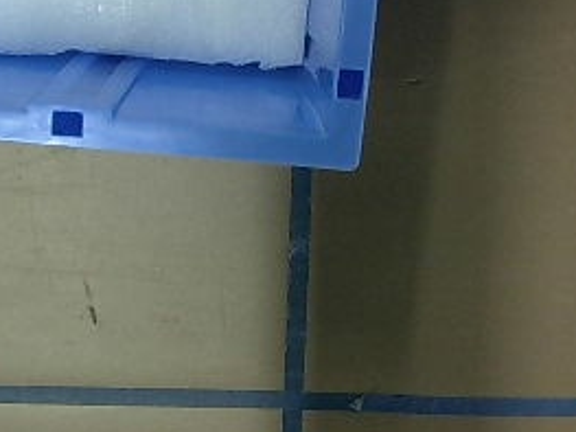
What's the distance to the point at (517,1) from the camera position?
About 477 millimeters.
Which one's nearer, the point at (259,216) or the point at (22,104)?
That would be the point at (22,104).
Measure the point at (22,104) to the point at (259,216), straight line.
160 millimeters
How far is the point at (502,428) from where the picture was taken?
Its depth is about 536 millimeters.
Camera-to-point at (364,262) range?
Depth: 507 millimeters.
